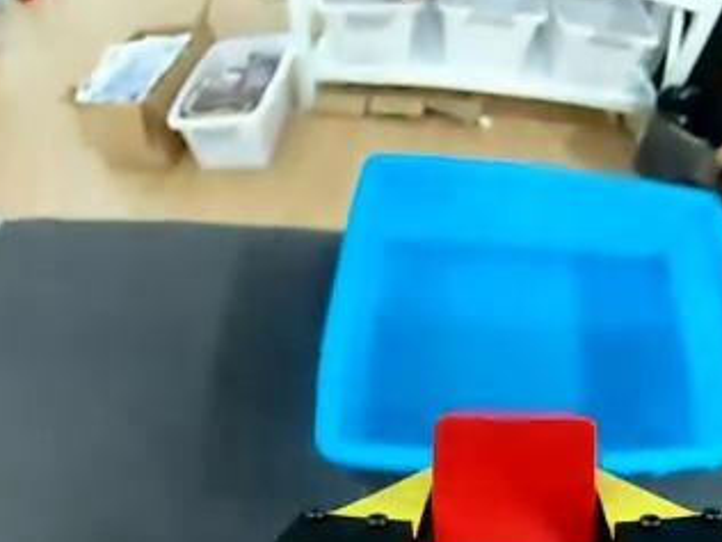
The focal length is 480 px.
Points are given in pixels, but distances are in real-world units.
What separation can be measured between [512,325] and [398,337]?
0.234 ft

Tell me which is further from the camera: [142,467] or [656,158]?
[656,158]

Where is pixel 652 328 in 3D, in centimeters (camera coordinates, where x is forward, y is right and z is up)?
(27.3, 18.9, -3.8)

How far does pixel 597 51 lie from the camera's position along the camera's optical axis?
1.127 metres

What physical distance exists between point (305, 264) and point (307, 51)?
47.44 inches

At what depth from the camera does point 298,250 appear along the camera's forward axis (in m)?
0.334

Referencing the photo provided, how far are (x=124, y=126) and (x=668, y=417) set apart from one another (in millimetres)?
1473

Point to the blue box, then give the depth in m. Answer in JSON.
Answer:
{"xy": [551, 291], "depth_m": 0.296}

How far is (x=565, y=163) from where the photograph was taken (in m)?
1.294

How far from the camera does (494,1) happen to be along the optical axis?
1195 millimetres

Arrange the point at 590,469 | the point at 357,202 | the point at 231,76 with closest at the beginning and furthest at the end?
the point at 590,469
the point at 357,202
the point at 231,76

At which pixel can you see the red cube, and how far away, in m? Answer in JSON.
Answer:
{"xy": [515, 488], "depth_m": 0.088}

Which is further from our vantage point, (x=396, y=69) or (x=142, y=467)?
(x=396, y=69)

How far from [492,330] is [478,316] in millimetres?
12

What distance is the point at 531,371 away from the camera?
0.887 feet

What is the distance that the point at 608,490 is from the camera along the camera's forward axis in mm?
84

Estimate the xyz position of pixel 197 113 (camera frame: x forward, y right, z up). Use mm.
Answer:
(1312, -503, 446)

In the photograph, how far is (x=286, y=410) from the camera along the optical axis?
275mm

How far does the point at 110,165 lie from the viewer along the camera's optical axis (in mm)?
1442
